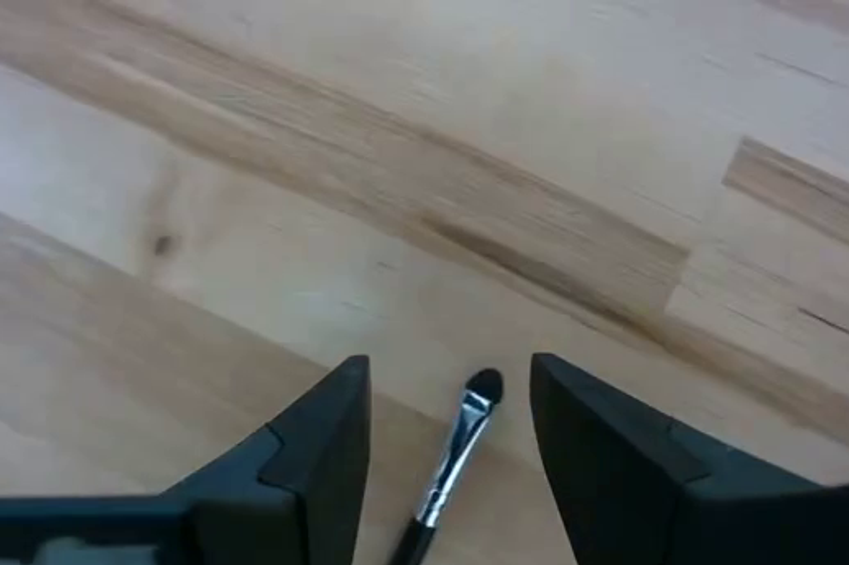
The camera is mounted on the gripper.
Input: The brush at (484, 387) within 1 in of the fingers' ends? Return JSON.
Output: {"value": true}
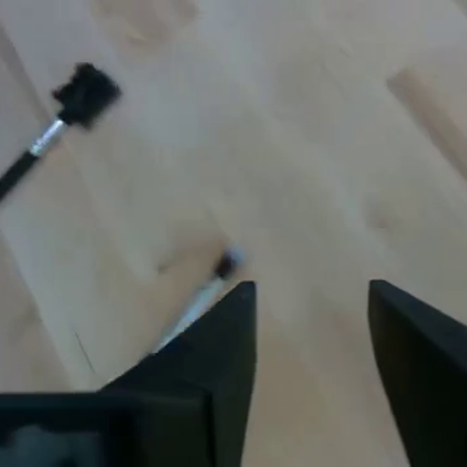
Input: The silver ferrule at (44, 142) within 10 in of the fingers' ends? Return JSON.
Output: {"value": true}
